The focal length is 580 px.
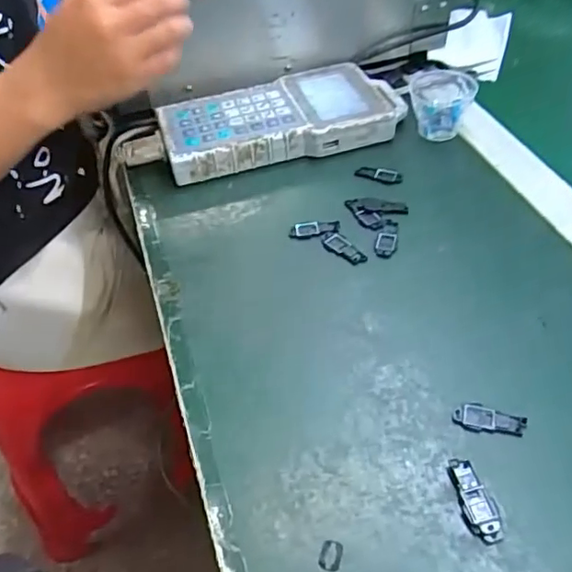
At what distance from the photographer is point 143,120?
545mm

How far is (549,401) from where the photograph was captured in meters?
0.34

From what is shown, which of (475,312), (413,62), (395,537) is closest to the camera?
(395,537)

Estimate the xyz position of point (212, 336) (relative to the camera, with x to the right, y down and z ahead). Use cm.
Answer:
(-5.0, 3.4, 40.0)

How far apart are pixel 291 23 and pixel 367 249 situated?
0.25 meters

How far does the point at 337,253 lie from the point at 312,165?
0.12 meters

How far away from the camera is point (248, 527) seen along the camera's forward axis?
0.31 m

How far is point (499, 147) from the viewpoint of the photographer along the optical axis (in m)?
0.51

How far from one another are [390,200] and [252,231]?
0.377 feet

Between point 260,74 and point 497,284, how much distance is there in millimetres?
313

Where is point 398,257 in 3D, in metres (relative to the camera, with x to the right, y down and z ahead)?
(0.084, -0.021, 0.433)

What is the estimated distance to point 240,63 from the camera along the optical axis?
556 mm

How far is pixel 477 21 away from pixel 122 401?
893 millimetres

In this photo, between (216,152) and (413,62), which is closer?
(216,152)

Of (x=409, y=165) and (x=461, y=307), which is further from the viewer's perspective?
(x=409, y=165)

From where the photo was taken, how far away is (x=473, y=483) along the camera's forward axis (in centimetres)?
31.1

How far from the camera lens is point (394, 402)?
0.35 metres

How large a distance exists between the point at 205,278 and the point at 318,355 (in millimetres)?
115

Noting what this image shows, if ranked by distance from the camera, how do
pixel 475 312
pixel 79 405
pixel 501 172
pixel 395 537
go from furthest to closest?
pixel 79 405 > pixel 501 172 > pixel 475 312 > pixel 395 537

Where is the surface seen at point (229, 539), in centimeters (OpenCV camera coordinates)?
(-2.9, 13.2, 30.3)

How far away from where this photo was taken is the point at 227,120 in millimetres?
522

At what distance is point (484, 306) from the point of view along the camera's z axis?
1.307ft
